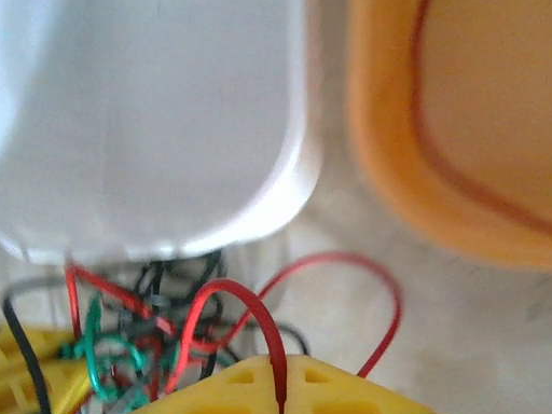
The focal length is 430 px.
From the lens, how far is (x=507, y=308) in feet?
0.54

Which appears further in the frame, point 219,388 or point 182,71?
point 182,71

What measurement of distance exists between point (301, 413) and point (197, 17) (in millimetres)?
230

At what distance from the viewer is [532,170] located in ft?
0.55

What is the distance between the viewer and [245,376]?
80 millimetres

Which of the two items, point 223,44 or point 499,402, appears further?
point 223,44

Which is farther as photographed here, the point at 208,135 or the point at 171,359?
the point at 208,135

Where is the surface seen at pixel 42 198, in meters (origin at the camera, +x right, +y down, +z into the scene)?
(-0.116, -0.004, 0.209)

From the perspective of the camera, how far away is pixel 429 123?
7.25 inches

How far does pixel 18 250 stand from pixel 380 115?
15.6 cm

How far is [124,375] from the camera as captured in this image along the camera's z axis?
19.7 centimetres

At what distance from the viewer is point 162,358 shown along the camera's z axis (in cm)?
19.4

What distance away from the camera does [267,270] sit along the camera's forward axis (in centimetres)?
20.4

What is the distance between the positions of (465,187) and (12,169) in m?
0.20

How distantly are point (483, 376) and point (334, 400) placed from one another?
0.12m

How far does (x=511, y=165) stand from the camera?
170 millimetres

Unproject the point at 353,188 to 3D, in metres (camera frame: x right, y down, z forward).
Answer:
(0.035, -0.009, 0.194)
